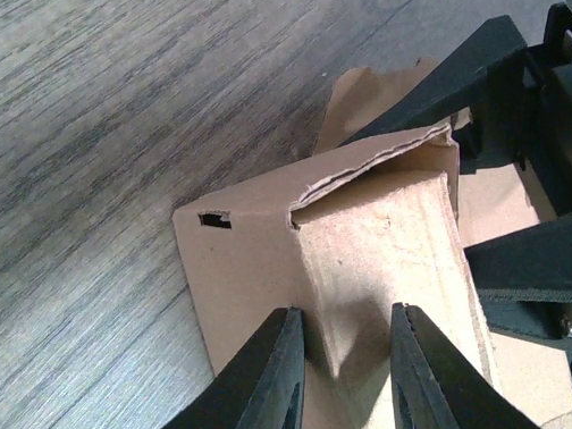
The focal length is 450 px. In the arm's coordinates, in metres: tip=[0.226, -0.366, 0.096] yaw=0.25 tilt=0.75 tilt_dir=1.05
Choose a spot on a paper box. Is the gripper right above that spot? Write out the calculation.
Paper box: pixel (344, 234)
Going straight down, the gripper lands at: (347, 332)
Offset right in the image ≈ -0.003 m
Offset up in the image ≈ 0.021 m
Image right, in the arm's axes = (cos(yaw), sin(yaw)) = (cos(0.25), sin(0.25)) = (0.969, 0.247)
Image up, in the arm's axes = (-sin(yaw), cos(yaw)) = (-0.247, 0.969)
Move = offset right · image right + offset up · image up = -0.003 · (0.969, 0.247) + 0.021 · (-0.247, 0.969) = (-0.008, 0.020) m
New position = tip + move = (0.226, -0.366) + (-0.008, 0.020) = (0.218, -0.346) m
Length of the move = √((-0.008)² + 0.020²) = 0.022 m
Lined up (within 0.02 m)? 0.022 ≥ 0.02, so no
